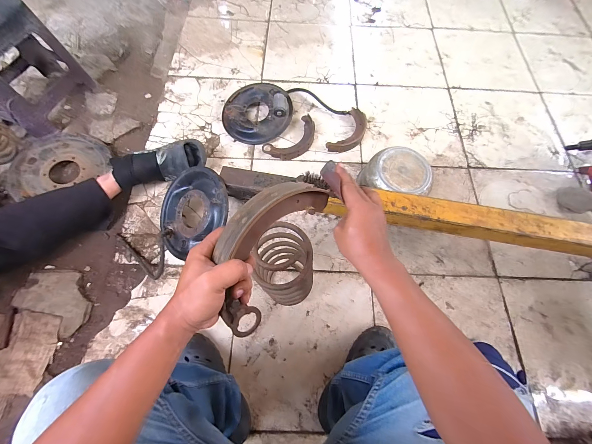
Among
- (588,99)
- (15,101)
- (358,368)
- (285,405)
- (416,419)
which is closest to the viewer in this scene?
(416,419)

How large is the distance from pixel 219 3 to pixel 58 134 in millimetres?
966

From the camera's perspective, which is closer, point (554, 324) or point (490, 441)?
point (490, 441)

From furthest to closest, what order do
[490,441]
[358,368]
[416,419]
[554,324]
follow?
[554,324] > [358,368] > [416,419] > [490,441]

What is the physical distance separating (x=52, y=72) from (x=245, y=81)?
2.590 ft

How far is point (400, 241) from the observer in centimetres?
81.5

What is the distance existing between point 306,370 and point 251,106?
0.948m

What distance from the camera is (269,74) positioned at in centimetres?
107.1

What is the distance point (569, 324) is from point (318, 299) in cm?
74.1

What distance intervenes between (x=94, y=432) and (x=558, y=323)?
1089 mm

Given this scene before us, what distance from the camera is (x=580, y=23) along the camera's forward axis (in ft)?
3.952

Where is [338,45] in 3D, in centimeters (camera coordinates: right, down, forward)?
(19.4, -81.1, 115.1)

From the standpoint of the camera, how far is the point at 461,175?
92.0 centimetres

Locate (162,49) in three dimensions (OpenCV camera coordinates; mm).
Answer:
(-597, -768, 1117)

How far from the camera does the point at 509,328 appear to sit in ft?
2.400

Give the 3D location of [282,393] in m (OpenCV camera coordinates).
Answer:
(-0.034, 0.445, 0.651)

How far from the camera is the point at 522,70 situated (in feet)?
3.540

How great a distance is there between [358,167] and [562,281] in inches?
28.43

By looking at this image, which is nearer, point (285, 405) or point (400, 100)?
point (285, 405)

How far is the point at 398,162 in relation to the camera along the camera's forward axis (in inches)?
30.60

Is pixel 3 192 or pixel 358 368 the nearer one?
pixel 358 368

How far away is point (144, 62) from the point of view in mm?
1088

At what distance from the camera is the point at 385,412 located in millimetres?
327
